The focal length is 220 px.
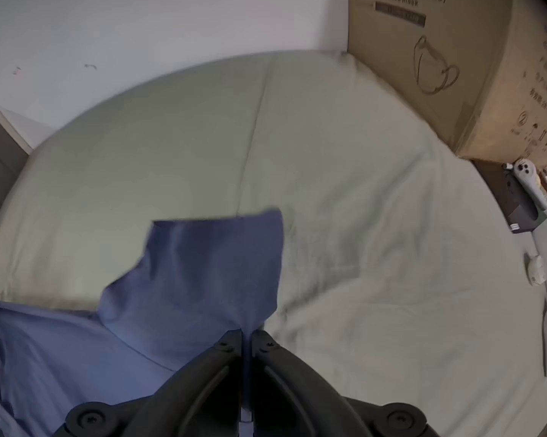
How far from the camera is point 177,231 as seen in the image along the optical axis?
24.0 centimetres

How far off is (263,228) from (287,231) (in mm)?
27

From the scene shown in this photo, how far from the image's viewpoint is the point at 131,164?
32.4 centimetres

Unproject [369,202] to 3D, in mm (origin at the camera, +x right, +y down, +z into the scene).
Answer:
(119, -22, 254)

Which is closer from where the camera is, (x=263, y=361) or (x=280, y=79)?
(x=263, y=361)

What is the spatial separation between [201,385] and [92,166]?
495 millimetres

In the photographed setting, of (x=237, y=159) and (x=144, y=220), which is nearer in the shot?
(x=144, y=220)

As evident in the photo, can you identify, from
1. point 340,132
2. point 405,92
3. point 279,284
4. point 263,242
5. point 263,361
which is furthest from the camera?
point 405,92

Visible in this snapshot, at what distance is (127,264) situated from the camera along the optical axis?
0.22 meters

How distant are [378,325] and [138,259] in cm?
27.8

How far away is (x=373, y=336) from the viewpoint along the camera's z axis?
174 millimetres

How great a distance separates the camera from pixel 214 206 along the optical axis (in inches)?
10.18

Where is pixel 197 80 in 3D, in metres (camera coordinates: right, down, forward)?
(-0.197, -0.394, 0.505)

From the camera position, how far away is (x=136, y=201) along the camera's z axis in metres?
0.28

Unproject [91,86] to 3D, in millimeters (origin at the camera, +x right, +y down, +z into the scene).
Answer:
(-667, -550, 532)

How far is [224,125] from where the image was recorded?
13.90 inches

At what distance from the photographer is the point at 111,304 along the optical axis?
0.620 ft

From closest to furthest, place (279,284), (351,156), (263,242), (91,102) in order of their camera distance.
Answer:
(279,284)
(263,242)
(351,156)
(91,102)

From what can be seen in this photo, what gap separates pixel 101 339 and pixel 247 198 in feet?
0.83

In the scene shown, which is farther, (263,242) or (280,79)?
(280,79)

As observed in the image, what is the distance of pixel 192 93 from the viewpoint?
45.3 cm

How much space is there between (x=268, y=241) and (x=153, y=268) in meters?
0.14

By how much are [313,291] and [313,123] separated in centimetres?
27.1
